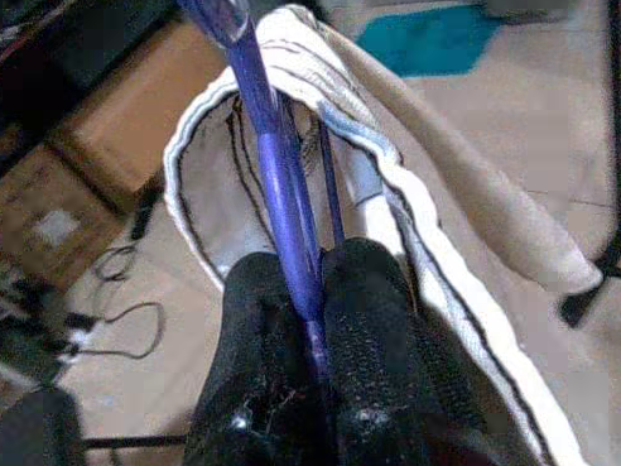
How far does point x=473, y=321 lie from the point of view of this shot?
0.085 m.
In terms of depth, which comes first from the camera: point x=234, y=277 or point x=617, y=235?
Point x=234, y=277.
Depth estimate for point x=374, y=302, please.
0.073 m.
Find the depth of point x=227, y=38.
0.065 m.
what's the gap in depth from point x=352, y=315 to point x=538, y=211
0.158 m.
Taking depth into account, what's the distance between point x=538, y=211 and point x=617, y=235?
0.698 m.
